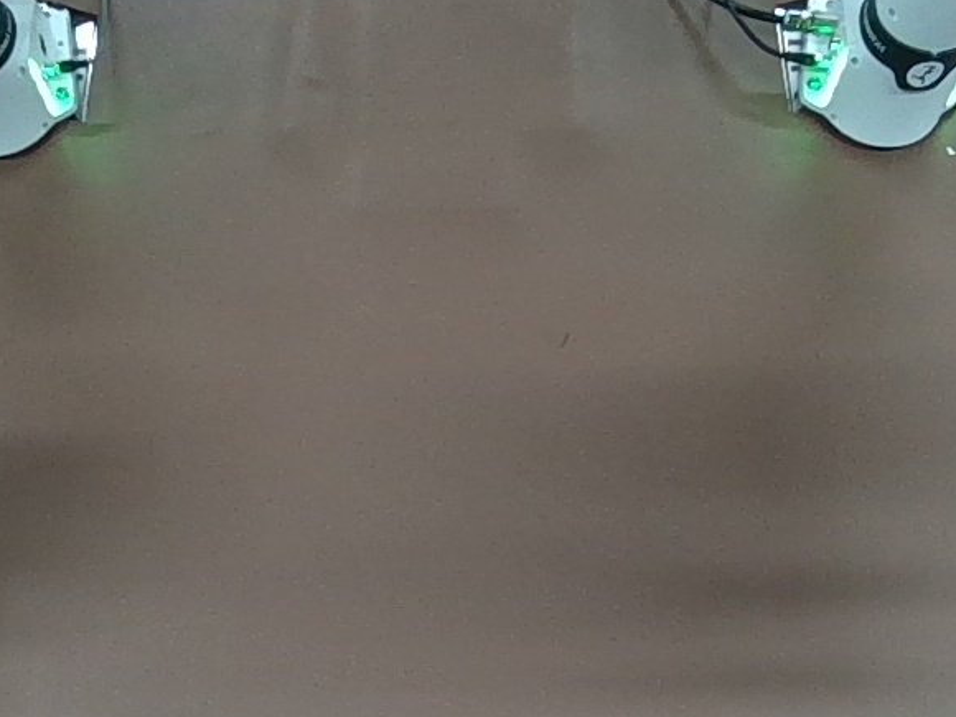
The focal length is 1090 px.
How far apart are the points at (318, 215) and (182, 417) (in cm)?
28.9
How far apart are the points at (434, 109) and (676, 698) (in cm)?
73.2
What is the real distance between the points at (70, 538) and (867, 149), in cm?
99.7
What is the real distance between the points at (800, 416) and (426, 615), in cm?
45.3
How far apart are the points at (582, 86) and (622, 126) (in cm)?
6.9
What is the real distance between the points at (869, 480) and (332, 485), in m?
0.56
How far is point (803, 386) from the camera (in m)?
1.17
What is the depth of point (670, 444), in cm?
114.7
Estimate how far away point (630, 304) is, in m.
1.21
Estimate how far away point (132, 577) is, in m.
1.11
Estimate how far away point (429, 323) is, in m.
1.21
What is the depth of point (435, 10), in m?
1.35
